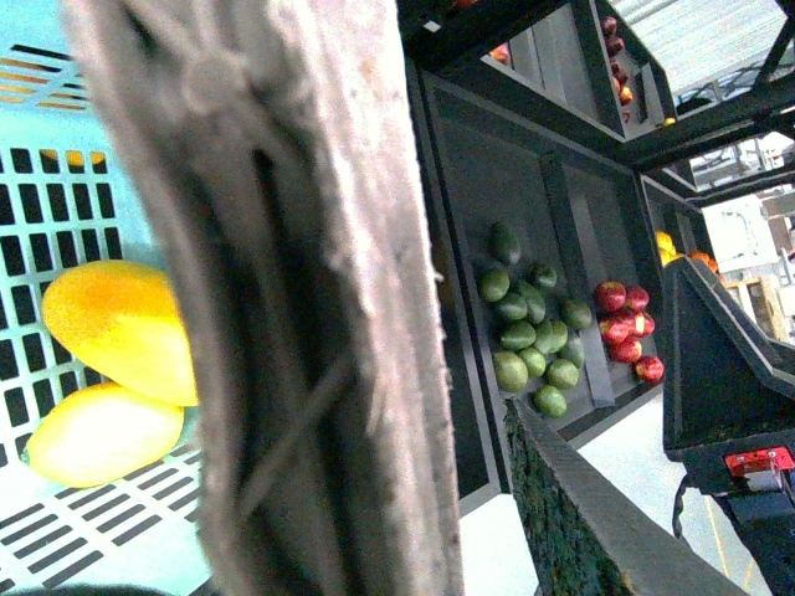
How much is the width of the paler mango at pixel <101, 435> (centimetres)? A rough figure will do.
About 6 centimetres.
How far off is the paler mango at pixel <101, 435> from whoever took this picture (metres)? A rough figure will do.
Its depth is about 0.26 metres.
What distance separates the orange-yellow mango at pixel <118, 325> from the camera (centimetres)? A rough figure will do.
Roughly 25 centimetres from the viewpoint.
